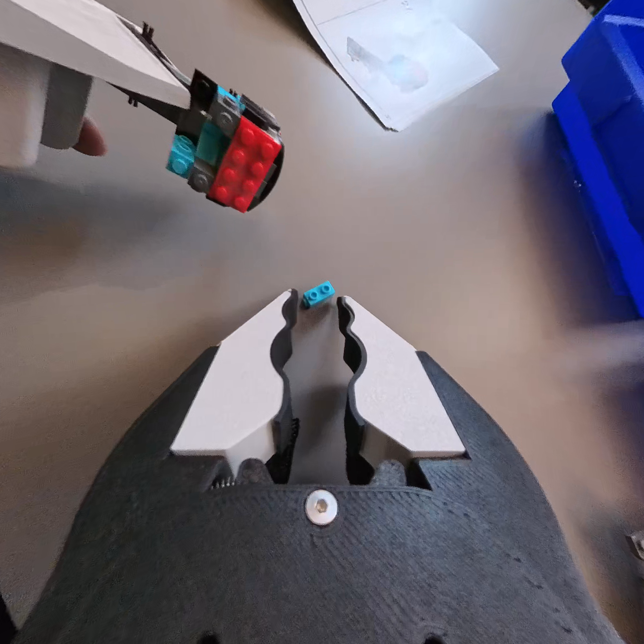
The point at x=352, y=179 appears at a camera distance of 17.9 cm.
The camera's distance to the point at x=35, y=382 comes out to 12.4 cm.
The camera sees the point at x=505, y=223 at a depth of 19.1 cm.
